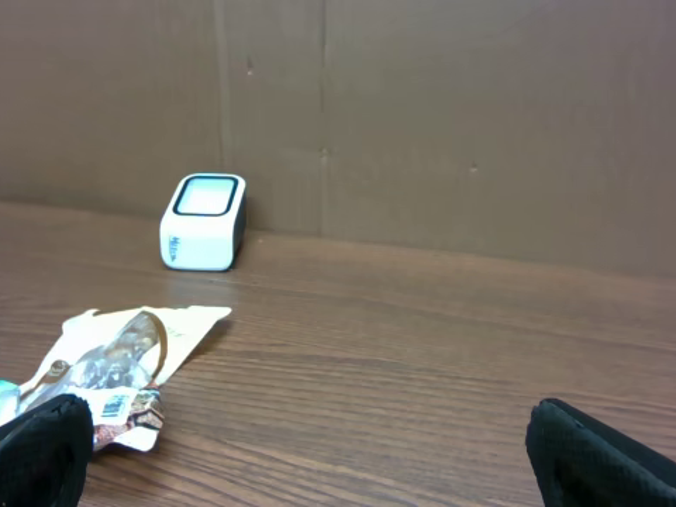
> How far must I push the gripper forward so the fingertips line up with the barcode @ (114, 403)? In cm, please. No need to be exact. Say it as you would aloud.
sixteen centimetres
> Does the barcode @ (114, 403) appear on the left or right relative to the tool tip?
left
